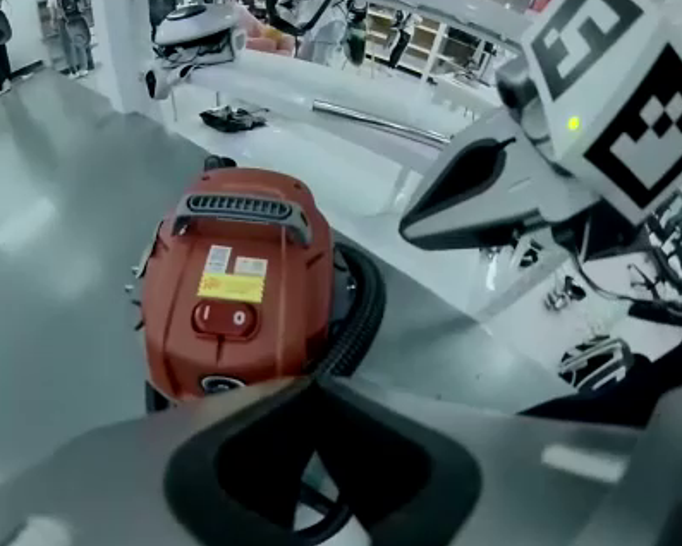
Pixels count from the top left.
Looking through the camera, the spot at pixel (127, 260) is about 62.6 cm away.
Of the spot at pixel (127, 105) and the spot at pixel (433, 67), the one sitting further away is the spot at pixel (433, 67).
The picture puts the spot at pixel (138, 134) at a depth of 95.3 cm.
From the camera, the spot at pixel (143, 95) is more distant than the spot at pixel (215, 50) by 18.8 cm.
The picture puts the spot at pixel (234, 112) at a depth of 133.9 cm.
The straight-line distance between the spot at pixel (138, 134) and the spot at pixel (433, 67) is 533.1 cm.
